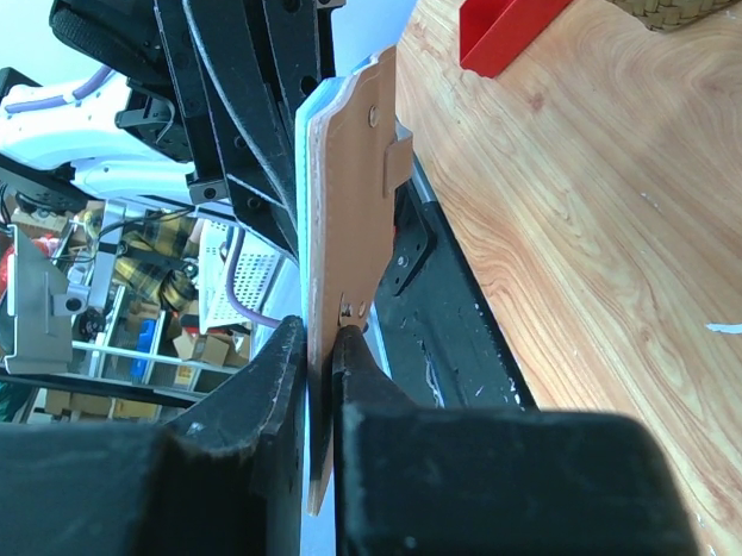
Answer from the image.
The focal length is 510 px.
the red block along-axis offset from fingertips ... 28.0 cm
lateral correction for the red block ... right
